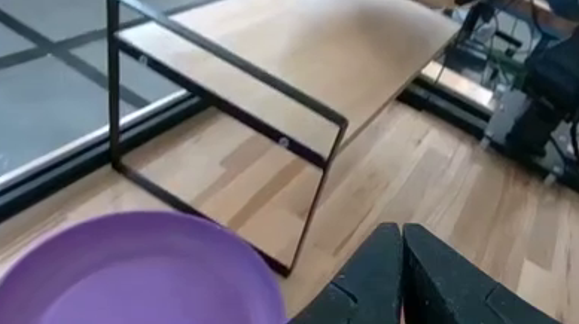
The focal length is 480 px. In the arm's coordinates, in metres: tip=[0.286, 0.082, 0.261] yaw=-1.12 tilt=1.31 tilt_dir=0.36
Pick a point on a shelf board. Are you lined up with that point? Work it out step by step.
Shelf board: pixel (314, 39)
Where the gripper would land if lowered vertically: below the image
Error right in the image ≈ -0.025 m
Error up in the image ≈ 0.376 m
Image right, in the arm's axes = (cos(yaw), sin(yaw)) = (cos(-1.12), sin(-1.12)) = (0.436, -0.900)
Image up, in the arm's axes = (-sin(yaw), cos(yaw)) = (0.900, 0.436)
Move = error right × image right + error up × image up = -0.025 × (0.436, -0.900) + 0.376 × (0.900, 0.436) = (0.328, 0.186) m
Target = tip + move = (0.286, 0.082) + (0.328, 0.186) = (0.614, 0.268) m
Length of the move = √(0.328² + 0.186²) = 0.377 m
Lined up (within 0.02 m)? 0.377 ≥ 0.02, so no
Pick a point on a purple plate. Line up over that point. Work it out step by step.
Purple plate: pixel (119, 306)
Where the gripper would land if lowered vertically: below the image
Error right in the image ≈ -0.116 m
Error up in the image ≈ 0.149 m
Image right, in the arm's axes = (cos(yaw), sin(yaw)) = (cos(-1.12), sin(-1.12)) = (0.436, -0.900)
Image up, in the arm's axes = (-sin(yaw), cos(yaw)) = (0.900, 0.436)
Move = error right × image right + error up × image up = -0.116 × (0.436, -0.900) + 0.149 × (0.900, 0.436) = (0.084, 0.169) m
Target = tip + move = (0.286, 0.082) + (0.084, 0.169) = (0.370, 0.251) m
Length of the move = √(0.084² + 0.169²) = 0.189 m
Already lined up (within 0.02 m)? 0.189 ≥ 0.02, so no
